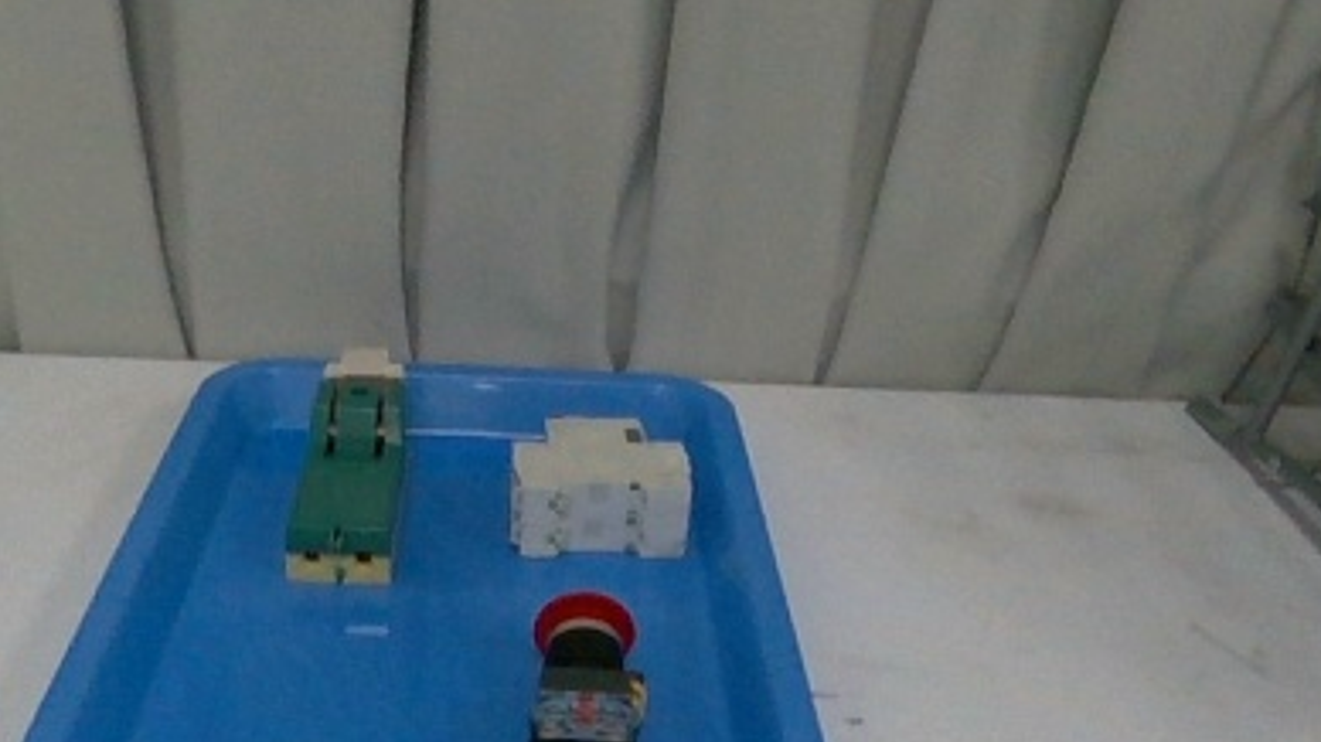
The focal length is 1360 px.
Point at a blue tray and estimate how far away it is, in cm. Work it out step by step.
Position in the image: (233, 699)
Edge pixels: (100, 590), (791, 624)
Size in pixels = sqrt((791 - 100)^2 + (624 - 590)^2) = 692 px
Real size ≈ 26.1 cm
Depth = focal length * real size / size in pixels = 1360 * 26.1 / 692 = 51.3 cm
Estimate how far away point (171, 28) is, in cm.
63.8
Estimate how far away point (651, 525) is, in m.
0.588
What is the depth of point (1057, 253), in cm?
68.0
